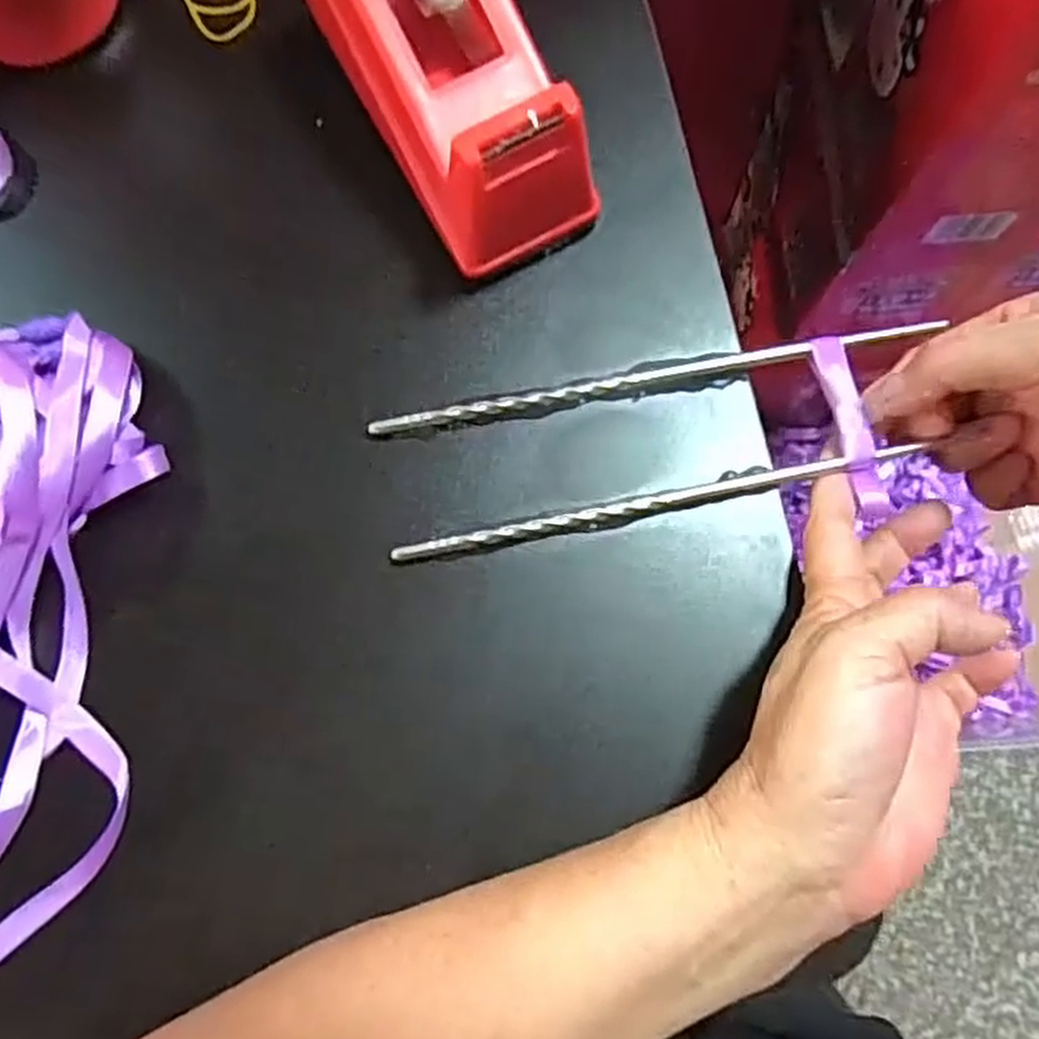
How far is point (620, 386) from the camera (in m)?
0.32
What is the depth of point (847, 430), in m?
0.31
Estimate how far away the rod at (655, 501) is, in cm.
30.9
